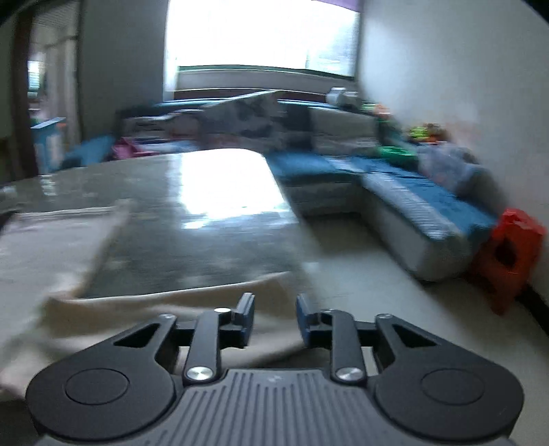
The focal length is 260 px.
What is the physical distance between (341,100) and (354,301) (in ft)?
5.63

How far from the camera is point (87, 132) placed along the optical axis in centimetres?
154.3

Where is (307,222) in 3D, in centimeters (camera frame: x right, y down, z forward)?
(21.3, -9.8, 162.3)

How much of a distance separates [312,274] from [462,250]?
110.7 cm

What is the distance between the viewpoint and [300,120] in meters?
1.88

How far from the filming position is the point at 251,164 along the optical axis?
0.51m

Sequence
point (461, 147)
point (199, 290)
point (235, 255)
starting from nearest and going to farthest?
point (199, 290)
point (235, 255)
point (461, 147)

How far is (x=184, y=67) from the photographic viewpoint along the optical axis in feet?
6.72

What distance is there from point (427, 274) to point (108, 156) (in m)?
1.99

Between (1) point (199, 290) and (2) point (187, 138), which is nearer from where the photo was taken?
(1) point (199, 290)

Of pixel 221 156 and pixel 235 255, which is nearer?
pixel 235 255

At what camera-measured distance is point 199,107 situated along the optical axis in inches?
65.57

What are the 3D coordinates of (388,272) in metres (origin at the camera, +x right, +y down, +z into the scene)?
(0.614, 0.184, 1.264)

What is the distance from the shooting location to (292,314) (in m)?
0.20

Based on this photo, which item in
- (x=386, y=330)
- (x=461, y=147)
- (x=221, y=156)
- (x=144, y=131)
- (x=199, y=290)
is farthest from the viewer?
(x=144, y=131)

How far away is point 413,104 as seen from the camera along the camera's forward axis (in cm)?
177.7

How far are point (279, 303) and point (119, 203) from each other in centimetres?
30.7

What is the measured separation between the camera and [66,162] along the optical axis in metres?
1.00

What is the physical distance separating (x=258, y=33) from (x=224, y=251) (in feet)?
9.19

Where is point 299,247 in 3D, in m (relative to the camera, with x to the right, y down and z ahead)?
(0.028, 0.010, 0.284)

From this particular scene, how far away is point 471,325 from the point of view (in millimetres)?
949

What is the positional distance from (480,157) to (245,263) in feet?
6.12

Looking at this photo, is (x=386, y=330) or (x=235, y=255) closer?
(x=386, y=330)
